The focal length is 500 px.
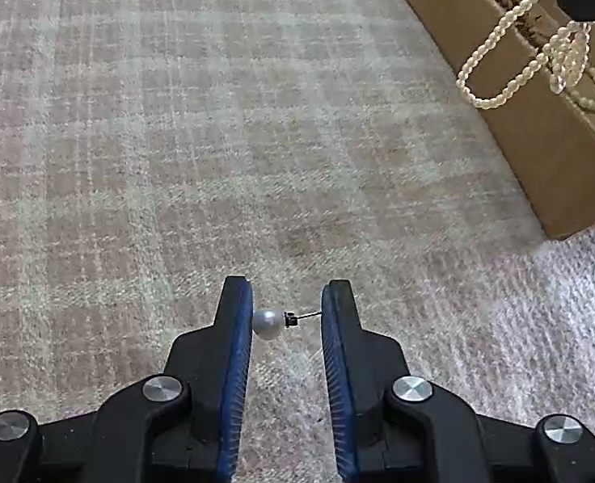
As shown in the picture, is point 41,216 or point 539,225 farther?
point 539,225

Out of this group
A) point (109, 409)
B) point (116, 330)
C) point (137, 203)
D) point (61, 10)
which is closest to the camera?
point (109, 409)

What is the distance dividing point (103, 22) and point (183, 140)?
0.10 m

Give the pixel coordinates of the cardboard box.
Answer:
(565, 142)

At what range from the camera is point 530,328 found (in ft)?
0.70

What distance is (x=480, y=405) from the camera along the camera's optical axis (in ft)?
0.63

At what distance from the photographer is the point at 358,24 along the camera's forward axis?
0.966ft

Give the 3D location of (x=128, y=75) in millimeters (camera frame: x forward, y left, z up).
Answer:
(226, 83, 80)

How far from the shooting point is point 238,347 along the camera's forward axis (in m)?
0.10

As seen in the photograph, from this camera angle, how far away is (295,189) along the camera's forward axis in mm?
218

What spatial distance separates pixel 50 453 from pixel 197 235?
0.432ft

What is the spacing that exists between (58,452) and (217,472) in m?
0.03

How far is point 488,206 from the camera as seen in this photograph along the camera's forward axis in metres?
0.24

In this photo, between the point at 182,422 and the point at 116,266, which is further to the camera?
the point at 116,266

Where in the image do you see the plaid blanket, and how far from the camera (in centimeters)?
[39, 142], 19.5 centimeters

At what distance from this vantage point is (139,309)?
0.17 meters

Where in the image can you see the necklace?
(524, 46)

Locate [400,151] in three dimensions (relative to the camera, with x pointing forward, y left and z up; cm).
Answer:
(24.6, -5.2, 4.5)

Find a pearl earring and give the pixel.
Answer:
(267, 322)

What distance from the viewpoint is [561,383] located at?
20.5 centimetres

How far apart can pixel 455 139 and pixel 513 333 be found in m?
0.11
